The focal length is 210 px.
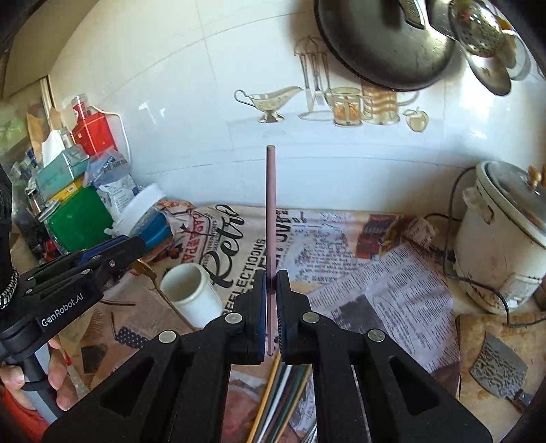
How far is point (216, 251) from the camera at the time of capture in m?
0.497

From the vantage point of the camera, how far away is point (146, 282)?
453 millimetres

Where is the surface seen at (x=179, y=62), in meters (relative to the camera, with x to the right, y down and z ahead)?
(-0.188, -0.350, 0.324)

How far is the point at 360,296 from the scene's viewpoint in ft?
1.089

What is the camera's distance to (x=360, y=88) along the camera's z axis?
0.283 meters

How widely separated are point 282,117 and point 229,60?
0.525 feet

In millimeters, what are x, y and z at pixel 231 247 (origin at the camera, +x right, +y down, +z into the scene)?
(-84, 54, 498)

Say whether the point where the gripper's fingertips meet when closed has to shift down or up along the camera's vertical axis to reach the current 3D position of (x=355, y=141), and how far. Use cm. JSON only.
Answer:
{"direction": "up", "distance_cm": 19.4}

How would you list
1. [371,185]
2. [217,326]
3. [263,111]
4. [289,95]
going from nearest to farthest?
1. [217,326]
2. [289,95]
3. [263,111]
4. [371,185]

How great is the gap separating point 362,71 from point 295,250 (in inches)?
14.71

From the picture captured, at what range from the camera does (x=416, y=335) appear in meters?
0.244

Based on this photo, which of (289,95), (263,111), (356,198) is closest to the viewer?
(289,95)

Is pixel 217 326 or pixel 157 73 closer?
pixel 217 326

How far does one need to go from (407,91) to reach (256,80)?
275 millimetres

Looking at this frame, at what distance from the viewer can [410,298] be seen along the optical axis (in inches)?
11.87

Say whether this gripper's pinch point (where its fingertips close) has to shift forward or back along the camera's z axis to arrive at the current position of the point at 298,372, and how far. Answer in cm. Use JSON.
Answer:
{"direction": "forward", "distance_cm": 12.6}

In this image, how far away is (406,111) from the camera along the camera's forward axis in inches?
10.86

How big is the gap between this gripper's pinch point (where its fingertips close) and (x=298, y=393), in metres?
0.232

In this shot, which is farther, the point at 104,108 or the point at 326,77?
the point at 104,108

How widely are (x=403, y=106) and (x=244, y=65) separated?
0.987 ft

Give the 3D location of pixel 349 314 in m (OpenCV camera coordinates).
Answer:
(0.138, 0.150, 0.313)

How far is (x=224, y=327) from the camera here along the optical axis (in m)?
0.073

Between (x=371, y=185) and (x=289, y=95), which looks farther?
(x=371, y=185)

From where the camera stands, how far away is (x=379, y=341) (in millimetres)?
60

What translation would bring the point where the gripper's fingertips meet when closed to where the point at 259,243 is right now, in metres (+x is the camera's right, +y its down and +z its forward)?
(-0.018, 0.006, 0.363)

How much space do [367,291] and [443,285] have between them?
0.171m

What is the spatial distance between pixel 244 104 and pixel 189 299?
365 mm
